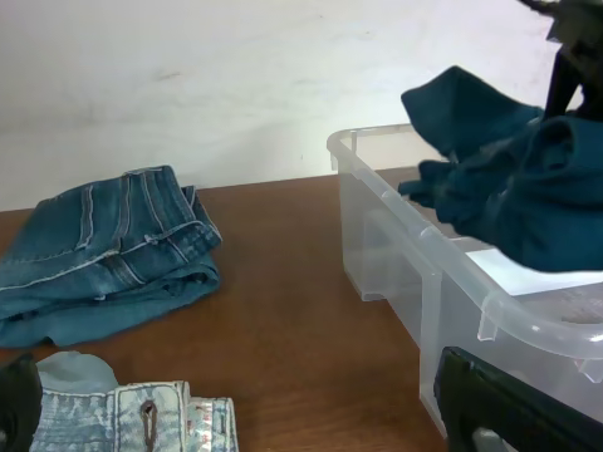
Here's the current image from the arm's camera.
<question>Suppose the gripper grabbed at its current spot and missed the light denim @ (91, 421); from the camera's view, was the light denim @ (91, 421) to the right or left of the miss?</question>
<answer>left</answer>
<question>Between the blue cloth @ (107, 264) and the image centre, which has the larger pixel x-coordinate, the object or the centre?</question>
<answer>the centre</answer>
